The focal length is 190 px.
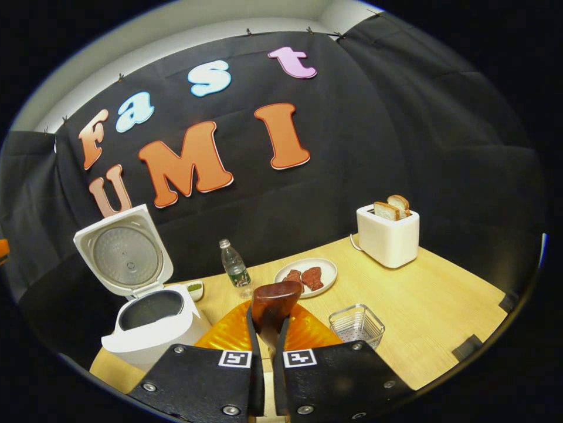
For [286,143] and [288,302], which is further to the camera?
[286,143]

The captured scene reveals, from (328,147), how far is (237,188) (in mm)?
418

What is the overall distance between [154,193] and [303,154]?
64.7 cm

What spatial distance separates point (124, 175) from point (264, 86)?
2.508ft

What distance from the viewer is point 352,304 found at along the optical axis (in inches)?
15.05

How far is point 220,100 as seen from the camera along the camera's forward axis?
0.609 metres

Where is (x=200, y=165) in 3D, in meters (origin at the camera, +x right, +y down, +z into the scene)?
(-0.309, -0.206, 0.659)

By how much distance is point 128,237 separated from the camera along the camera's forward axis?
33.9 centimetres

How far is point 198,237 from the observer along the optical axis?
2.396 feet

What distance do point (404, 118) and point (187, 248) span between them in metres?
1.203

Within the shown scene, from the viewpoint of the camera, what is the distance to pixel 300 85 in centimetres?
64.2

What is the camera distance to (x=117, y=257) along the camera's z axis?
320 millimetres

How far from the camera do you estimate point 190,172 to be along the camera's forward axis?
65.8 cm

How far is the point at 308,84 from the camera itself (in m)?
0.644

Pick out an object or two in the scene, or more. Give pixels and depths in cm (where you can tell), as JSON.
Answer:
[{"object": "table", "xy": [433, 311]}, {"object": "wooden spoon", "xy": [272, 302], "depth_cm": 9.5}, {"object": "rice cooker", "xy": [152, 326], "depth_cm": 19.5}, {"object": "wire basket", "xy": [357, 324]}]

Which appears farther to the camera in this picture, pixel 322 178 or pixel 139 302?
pixel 322 178

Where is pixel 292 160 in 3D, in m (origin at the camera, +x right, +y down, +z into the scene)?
(0.045, -0.229, 0.712)
